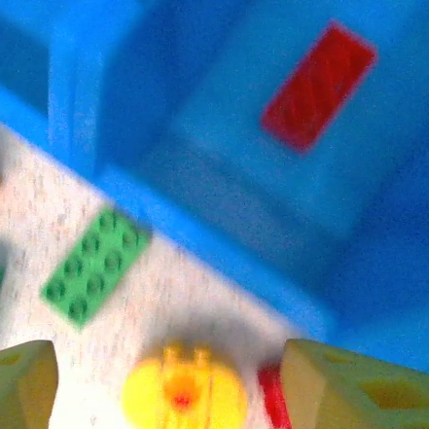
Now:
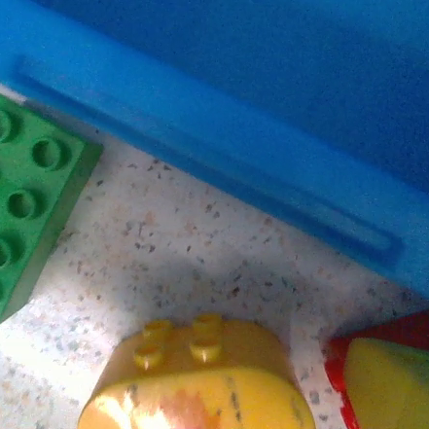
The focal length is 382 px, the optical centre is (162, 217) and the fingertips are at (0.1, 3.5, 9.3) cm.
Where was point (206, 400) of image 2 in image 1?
[197, 378]
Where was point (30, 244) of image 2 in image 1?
[109, 284]
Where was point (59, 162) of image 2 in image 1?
[133, 245]
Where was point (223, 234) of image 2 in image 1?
[208, 294]
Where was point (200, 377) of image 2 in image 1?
[196, 366]
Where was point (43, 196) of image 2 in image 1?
[120, 260]
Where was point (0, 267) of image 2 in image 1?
[93, 293]
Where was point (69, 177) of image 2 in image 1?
[135, 252]
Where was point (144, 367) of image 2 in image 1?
[168, 355]
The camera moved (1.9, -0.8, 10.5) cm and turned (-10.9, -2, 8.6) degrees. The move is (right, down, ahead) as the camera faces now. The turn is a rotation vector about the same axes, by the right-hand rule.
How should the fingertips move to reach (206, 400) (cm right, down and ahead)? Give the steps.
In image 1: (197, 378)
Lens distortion: small
Without the rotation = (197, 378) rotated by (10.9, 2, -8.6) degrees = (225, 291)
Parallax in y = 291 - 400 = -109 px
Pixels from centre = 291 - 217 = 74 px
Depth = (focal length · move down - pixels from centre · move ahead) / parallax = (382 · (-0.8) - 74 · 10.5) / (-109) = (-305.6 - 777) / (-109) = -1082.6 / (-109) = 9.9 cm
Right of the camera = (x - centre x) · depth / focal length = (206 - 162) · 9.9 / 382 = 1.1 cm
Down from the camera = (y - centre y) · depth / focal length = (400 - 217) · 9.9 / 382 = 4.7 cm
Offset = (right, down, depth) - fingertips = (1.1, 4.7, 9.9) - (0.1, 3.5, 9.3) = (1.0, 1.2, 0.6) cm
If I closed now, would that point be between the fingertips? maybe
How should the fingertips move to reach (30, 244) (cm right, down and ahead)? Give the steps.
In image 1: (109, 284)
Lens distortion: small
Without the rotation = (109, 284) rotated by (10.9, 2, -8.6) degrees = (128, 217)
Parallax in x = 128 - 30 = 98 px
Pixels from centre = 128 - 162 = -34 px
Depth = (focal length · move right - pixels from centre · move ahead) / parallax = (382 · 1.9 - (-34) · 10.5) / 98 = (725.8 - (-357)) / 98 = 1082.8 / 98 = 11.0 cm
Right of the camera = (x - centre x) · depth / focal length = (30 - 162) · 11.0 / 382 = -3.8 cm
Down from the camera = (y - centre y) · depth / focal length = (244 - 217) · 11.0 / 382 = 0.8 cm
Offset = (right, down, depth) - fingertips = (-3.8, 0.8, 11.0) - (0.1, 3.5, 9.3) = (-3.9, -2.7, 1.7) cm
If I closed now, would that point be between the fingertips? no
